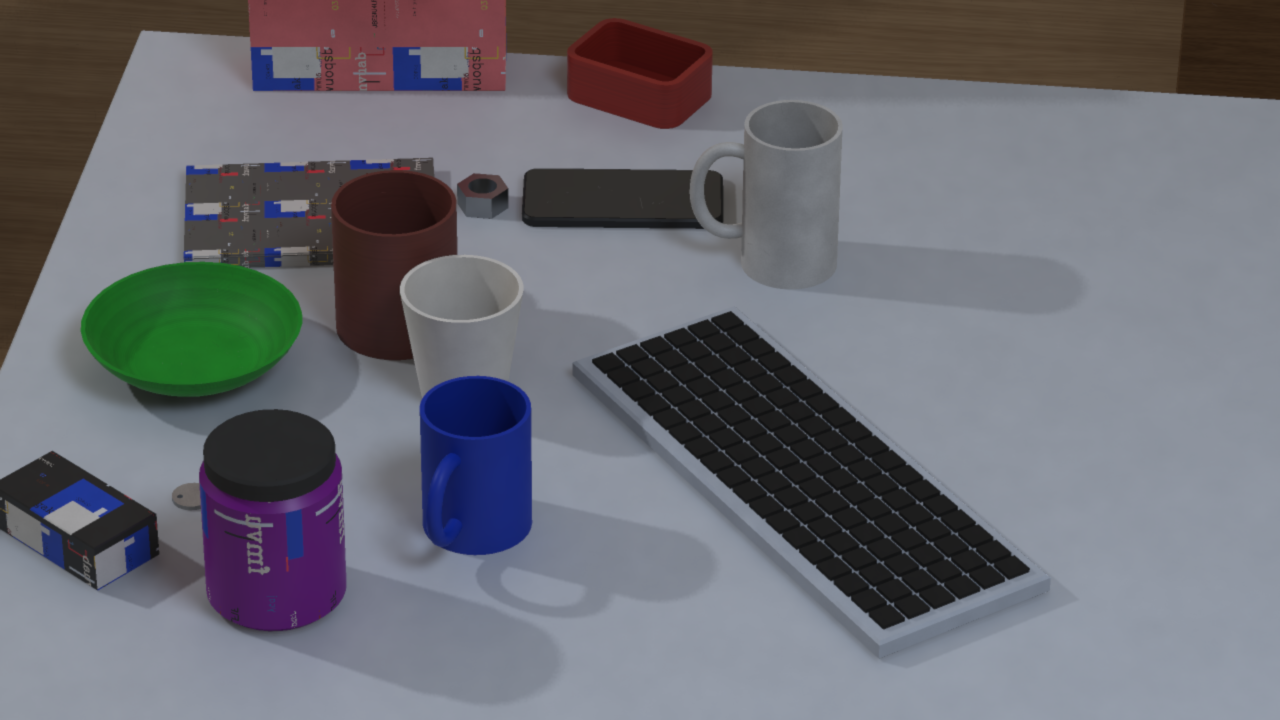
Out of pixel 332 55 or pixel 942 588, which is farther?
pixel 332 55

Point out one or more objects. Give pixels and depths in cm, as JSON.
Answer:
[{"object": "mug", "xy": [384, 251], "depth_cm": 274.8}, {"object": "jar", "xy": [272, 520], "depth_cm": 249.8}]

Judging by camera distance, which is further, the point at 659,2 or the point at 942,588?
the point at 659,2

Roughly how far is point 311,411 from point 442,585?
21.0 centimetres

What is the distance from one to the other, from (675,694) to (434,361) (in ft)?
1.09

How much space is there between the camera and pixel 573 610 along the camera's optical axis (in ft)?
8.44

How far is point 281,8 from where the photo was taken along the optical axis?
304.9 centimetres

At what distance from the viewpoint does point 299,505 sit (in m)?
2.50

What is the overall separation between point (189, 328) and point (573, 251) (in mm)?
280

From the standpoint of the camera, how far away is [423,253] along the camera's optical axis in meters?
2.76

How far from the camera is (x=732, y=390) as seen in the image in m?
2.74

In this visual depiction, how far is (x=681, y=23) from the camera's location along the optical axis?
4.51 m

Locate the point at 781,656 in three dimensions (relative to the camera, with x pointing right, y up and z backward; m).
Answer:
(0.086, -0.181, -2.536)

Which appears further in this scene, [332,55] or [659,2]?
[659,2]

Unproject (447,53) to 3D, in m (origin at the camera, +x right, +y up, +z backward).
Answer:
(-0.142, 0.227, -3.072)

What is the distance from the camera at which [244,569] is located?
2522mm

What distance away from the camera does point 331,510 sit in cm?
252.1

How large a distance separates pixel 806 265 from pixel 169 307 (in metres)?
0.44
